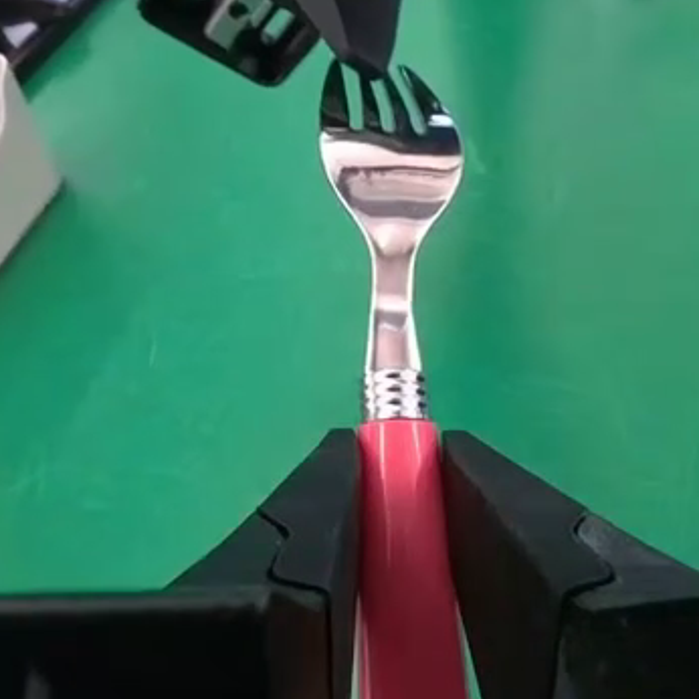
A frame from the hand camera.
The end effector points straight at the fork located at (390,160) after shifting 0.00 m left and 0.05 m up.
Right now, the red handle located at (413,671) is 0.03 m from the gripper tips.
